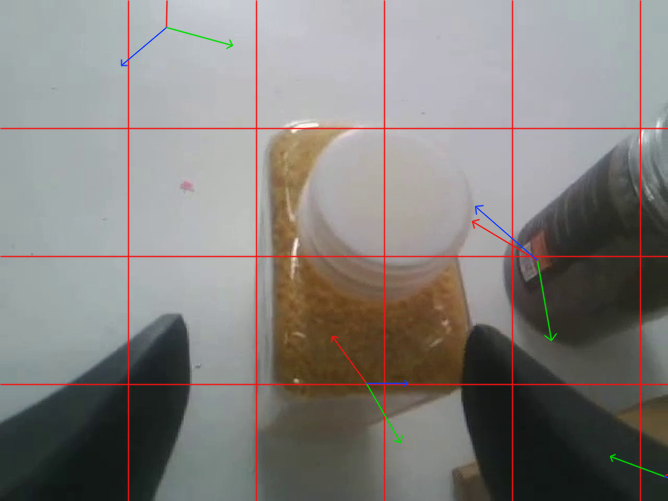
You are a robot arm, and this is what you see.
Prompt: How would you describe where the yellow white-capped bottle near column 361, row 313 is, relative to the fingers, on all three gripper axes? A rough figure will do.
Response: 1 cm to the right; 1 cm up; 1 cm forward

